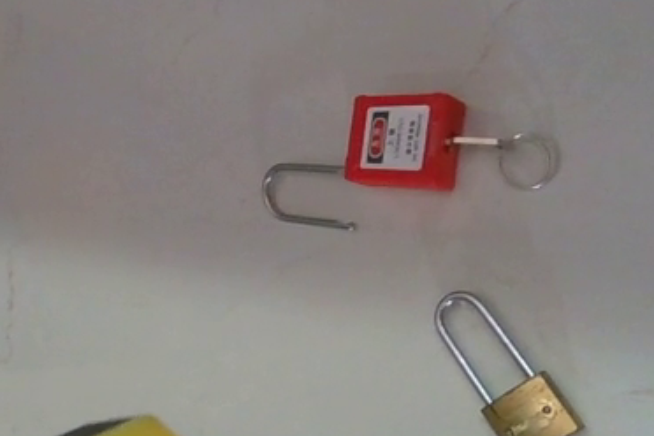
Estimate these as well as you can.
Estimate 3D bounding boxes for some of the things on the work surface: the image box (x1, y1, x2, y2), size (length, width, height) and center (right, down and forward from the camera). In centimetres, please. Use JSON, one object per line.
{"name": "red padlock", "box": [262, 93, 557, 230], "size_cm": [10.6, 5.3, 2.1], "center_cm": [3.4, -2.8, 31.5]}

